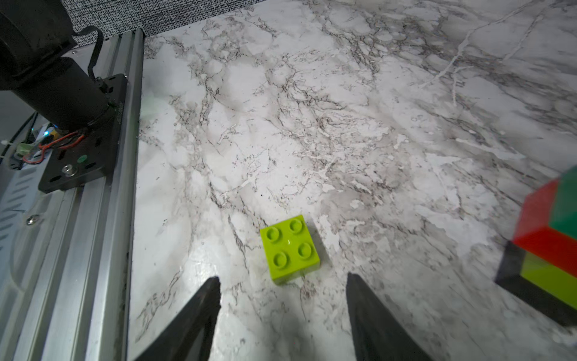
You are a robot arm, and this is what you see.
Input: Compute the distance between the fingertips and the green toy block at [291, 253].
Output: 3.7 cm.
